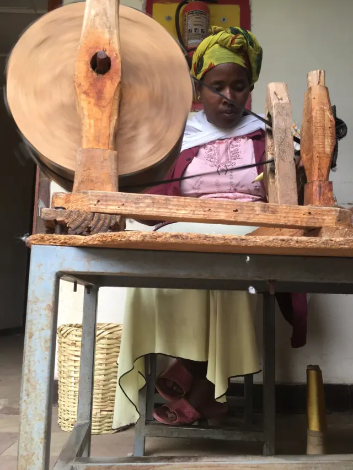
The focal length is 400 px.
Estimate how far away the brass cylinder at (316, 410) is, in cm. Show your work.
Edges: (316, 365), (316, 455)
True size: about 23.3 cm
Size in pixels = 455 - 365 = 90 px
Distance = focal length * true size / size in pixels = 400 * 23.3 / 90 = 103.6 cm
